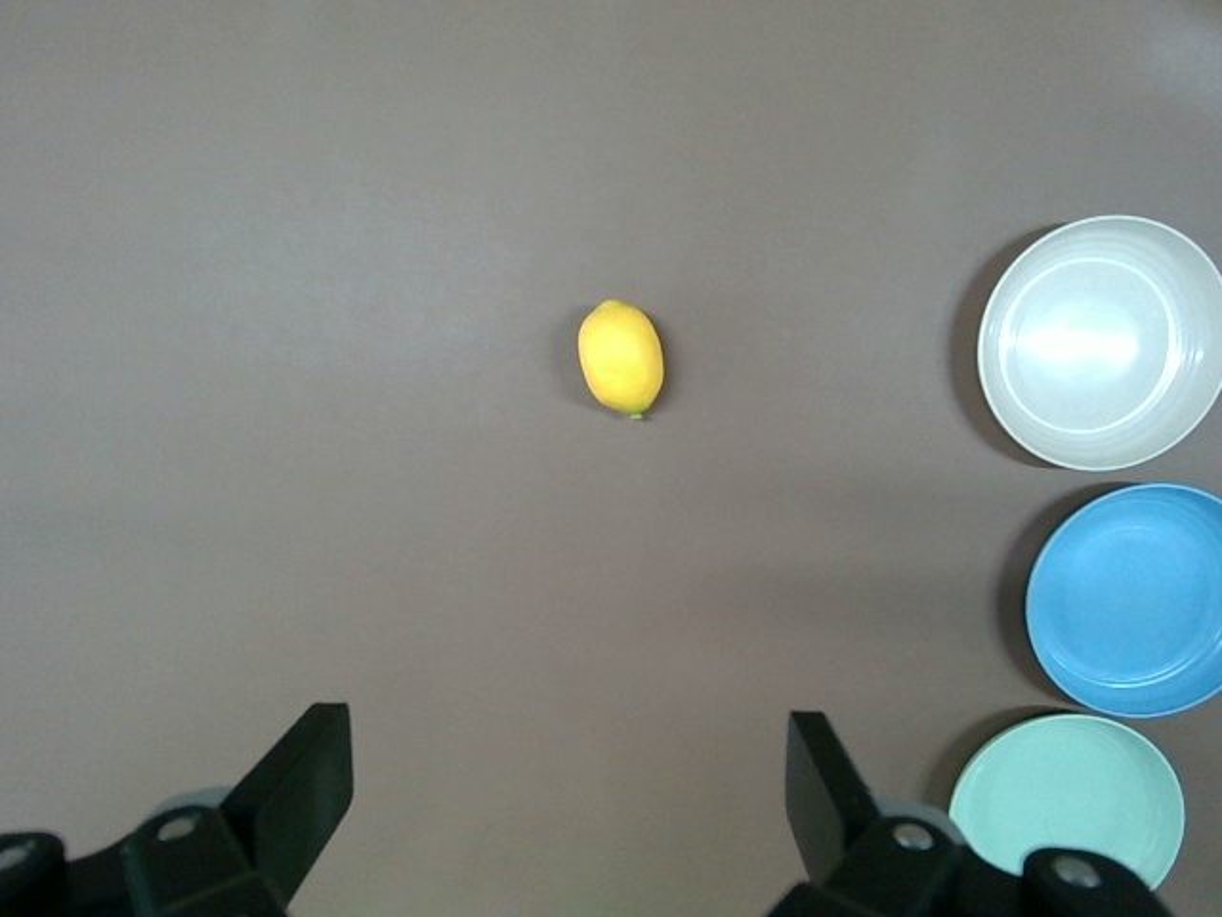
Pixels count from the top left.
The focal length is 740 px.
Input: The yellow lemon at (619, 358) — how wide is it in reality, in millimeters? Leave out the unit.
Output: 63
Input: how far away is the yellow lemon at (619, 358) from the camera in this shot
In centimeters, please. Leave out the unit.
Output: 54.6
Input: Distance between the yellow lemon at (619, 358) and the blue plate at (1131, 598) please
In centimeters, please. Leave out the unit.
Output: 47.6
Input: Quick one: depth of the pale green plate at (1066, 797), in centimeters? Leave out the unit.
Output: 64.2
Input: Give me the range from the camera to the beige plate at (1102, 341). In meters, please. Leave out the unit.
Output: 0.588
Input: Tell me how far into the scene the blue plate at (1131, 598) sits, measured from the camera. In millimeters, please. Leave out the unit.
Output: 617
